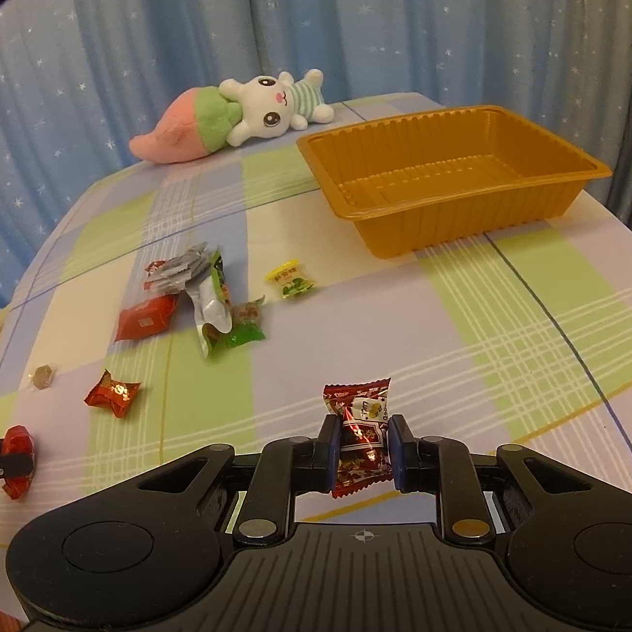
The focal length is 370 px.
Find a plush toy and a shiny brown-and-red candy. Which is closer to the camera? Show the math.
Plush toy: at (273, 104), depth ≈ 50.7 cm
Shiny brown-and-red candy: at (360, 404), depth ≈ 14.3 cm
Comparison: 14.3 < 50.7
Closer to the camera: shiny brown-and-red candy
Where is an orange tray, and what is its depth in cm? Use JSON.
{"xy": [425, 178], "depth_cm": 39.5}
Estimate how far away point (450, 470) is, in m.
0.078
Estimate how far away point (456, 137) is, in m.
0.405
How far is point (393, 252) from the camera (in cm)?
30.4
